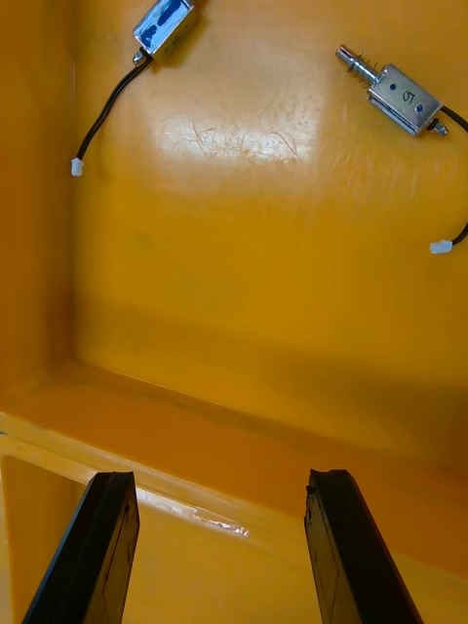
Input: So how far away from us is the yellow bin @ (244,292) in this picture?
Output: About 23.0 centimeters.
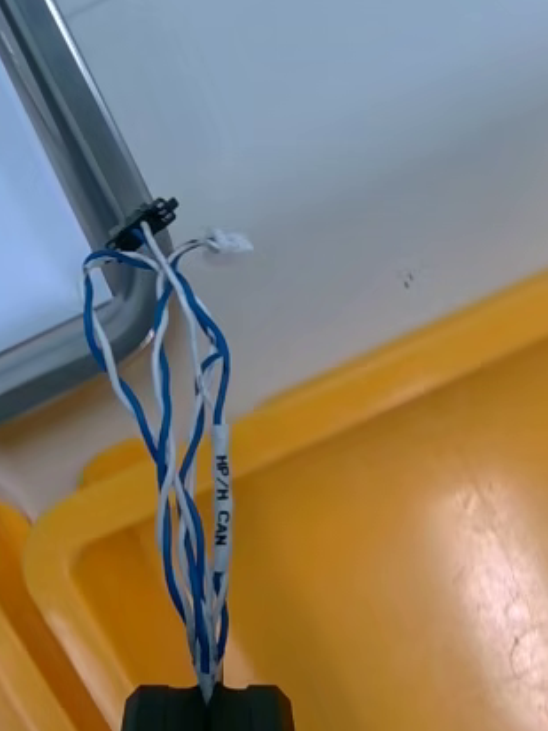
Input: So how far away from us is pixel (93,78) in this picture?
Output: About 22.4 centimeters.
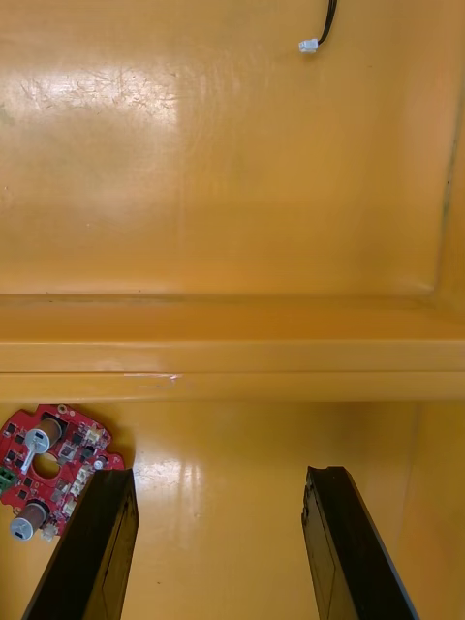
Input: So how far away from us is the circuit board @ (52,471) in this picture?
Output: About 24.8 centimeters.
